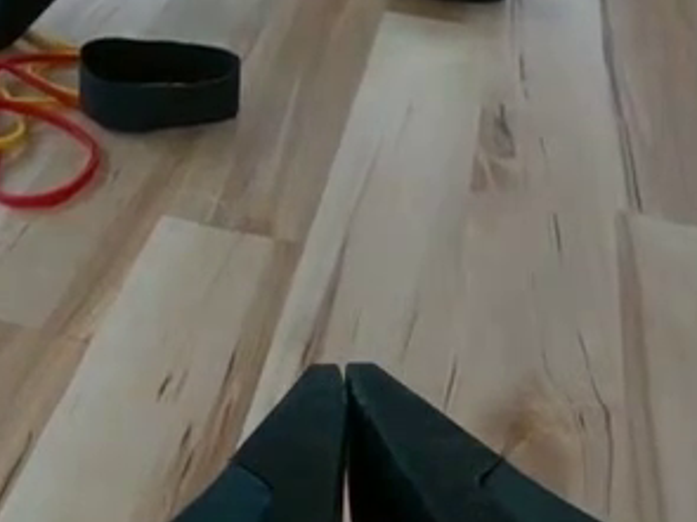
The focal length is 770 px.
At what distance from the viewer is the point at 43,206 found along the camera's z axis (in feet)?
0.73

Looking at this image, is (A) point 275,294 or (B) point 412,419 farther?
(A) point 275,294

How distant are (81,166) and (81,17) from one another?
3.76 inches

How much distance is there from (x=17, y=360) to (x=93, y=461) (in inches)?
1.43

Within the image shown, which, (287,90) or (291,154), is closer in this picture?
(291,154)

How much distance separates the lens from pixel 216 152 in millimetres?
247

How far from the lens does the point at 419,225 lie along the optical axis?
231 mm

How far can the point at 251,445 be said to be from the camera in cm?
7.7

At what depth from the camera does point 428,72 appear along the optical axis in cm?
29.1

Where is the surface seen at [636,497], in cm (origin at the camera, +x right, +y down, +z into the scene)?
(6.3, 5.3, 17.5)

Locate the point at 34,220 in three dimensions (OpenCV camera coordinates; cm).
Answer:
(-9.3, -1.2, 21.7)

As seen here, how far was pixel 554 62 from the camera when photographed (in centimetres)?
30.4

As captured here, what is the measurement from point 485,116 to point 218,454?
0.16 m

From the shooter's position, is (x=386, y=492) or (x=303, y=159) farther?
(x=303, y=159)

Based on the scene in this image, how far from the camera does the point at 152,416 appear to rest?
17.6 centimetres

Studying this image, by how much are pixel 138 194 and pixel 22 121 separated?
54 millimetres

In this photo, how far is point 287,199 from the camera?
235 mm

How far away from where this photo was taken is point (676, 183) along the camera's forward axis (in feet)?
0.84

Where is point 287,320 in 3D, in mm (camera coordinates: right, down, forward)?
(-17, 16, 201)

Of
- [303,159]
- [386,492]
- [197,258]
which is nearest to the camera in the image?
[386,492]

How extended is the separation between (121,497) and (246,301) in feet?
0.21

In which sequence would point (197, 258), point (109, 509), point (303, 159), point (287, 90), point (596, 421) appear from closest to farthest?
point (109, 509) < point (596, 421) < point (197, 258) < point (303, 159) < point (287, 90)

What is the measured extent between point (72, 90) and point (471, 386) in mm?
168
